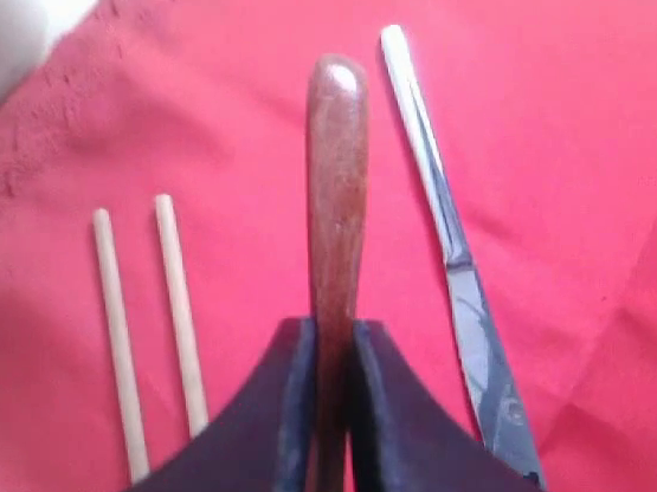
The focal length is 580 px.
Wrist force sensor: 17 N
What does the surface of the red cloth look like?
It is plain, with soft wrinkles and folds.
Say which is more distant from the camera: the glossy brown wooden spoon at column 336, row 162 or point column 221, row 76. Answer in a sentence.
Between point column 221, row 76 and the glossy brown wooden spoon at column 336, row 162, the one that lies farther from the camera is point column 221, row 76.
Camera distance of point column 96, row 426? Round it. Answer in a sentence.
The distance between the camera and point column 96, row 426 comes out to 22 centimetres.
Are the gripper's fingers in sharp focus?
No, they are blurry
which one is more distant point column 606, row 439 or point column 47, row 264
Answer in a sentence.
Of point column 606, row 439 and point column 47, row 264, the more remote from the camera is point column 47, row 264.
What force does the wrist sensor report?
17 N
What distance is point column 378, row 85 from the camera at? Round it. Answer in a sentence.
From where the picture was taken, point column 378, row 85 is about 25 centimetres away.
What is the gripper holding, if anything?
It is holding a long, glossy brown object with a rounded end.
